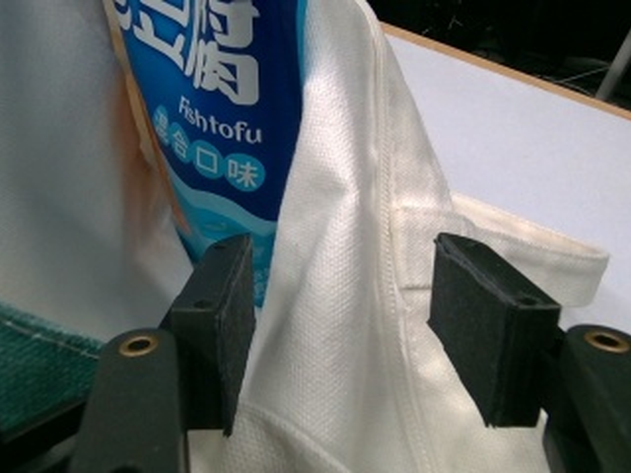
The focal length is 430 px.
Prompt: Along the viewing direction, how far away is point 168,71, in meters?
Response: Around 0.151 m.

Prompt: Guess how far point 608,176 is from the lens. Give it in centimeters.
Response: Its depth is about 31.0 cm.

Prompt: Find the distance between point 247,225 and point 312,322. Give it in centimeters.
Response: I'd say 9.2 cm.

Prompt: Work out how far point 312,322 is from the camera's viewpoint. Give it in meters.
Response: The camera is 0.088 m from point 312,322.

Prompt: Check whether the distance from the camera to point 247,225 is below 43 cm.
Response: yes

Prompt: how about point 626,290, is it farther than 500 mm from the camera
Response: no

